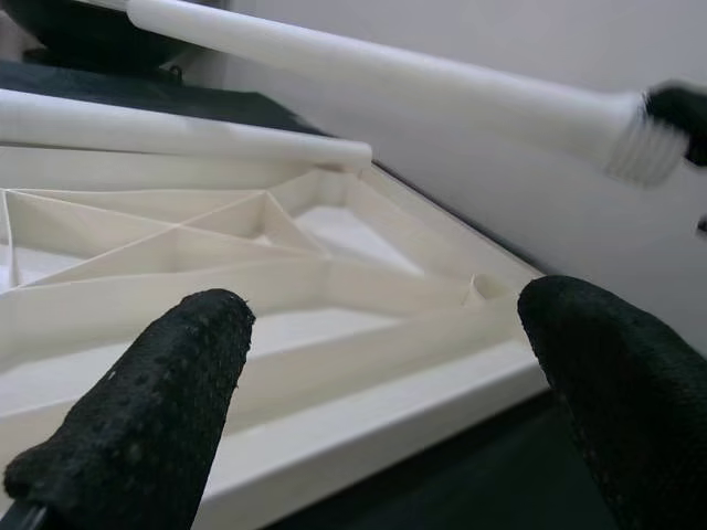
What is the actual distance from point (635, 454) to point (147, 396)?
0.07 meters

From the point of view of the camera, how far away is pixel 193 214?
1.049 ft

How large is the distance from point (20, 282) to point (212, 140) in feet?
0.57

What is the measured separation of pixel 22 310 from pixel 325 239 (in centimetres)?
21.2

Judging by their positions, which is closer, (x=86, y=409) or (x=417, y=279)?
(x=86, y=409)

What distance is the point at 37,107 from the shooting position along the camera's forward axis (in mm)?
289

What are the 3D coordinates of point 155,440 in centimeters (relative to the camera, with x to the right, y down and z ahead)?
(-2.7, 2.3, 6.0)

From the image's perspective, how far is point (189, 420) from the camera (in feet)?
0.23

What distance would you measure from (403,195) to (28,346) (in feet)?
1.09

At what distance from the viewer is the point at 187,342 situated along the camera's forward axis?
0.07m

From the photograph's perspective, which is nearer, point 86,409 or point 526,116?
point 86,409

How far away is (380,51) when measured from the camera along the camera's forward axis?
274 mm

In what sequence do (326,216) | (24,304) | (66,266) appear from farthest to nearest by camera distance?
(326,216) → (66,266) → (24,304)

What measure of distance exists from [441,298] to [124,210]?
0.703ft

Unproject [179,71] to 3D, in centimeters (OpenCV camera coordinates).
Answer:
(-34.2, -38.8, 87.5)

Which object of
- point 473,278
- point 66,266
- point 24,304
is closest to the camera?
point 24,304

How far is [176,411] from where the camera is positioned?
65mm

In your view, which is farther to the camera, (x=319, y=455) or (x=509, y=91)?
(x=509, y=91)

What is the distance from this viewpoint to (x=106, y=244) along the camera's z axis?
25.9 centimetres

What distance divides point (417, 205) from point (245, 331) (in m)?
0.35

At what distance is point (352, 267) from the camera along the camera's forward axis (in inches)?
11.16

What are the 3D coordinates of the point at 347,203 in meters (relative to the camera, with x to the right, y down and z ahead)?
(-0.006, -0.062, 0.434)

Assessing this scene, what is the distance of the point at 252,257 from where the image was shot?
26.8 cm
